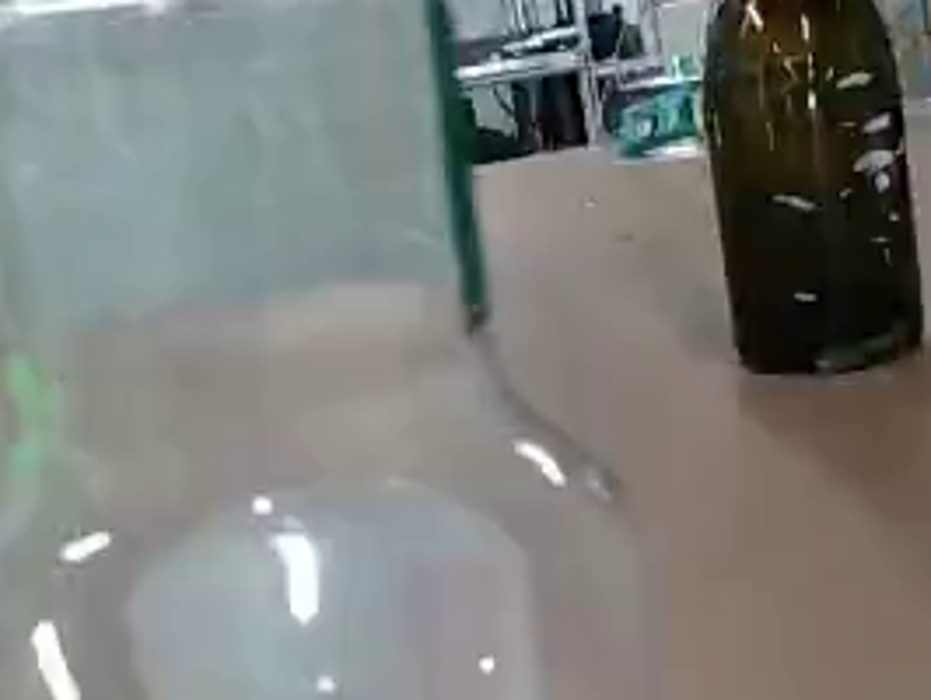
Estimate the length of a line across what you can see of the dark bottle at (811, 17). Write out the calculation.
Physical size ≈ 7.0 cm
Edge pixels: (711, 27), (875, 11)
Size in pixels = sqrt((875 - 711)^2 + (27 - 11)^2) = 165 px
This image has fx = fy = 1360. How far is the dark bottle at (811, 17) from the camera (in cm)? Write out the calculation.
Distance from the camera = focal length * physical size / size in pixels = 1360 * 7.0 / 165 = 57.7 cm
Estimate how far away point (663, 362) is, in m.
0.663
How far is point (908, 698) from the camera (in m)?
0.321
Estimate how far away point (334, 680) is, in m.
0.102
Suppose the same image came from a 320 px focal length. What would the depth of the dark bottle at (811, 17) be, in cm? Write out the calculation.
Distance from the camera = focal length * physical size / size in pixels = 320 * 7.0 / 165 = 13.6 cm
